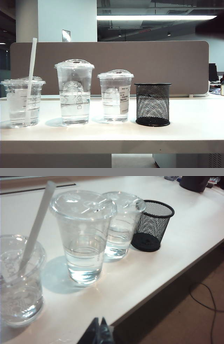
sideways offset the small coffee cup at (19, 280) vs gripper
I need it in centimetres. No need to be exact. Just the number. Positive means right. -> -9
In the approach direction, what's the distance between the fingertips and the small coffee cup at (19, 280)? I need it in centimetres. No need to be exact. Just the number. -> 7
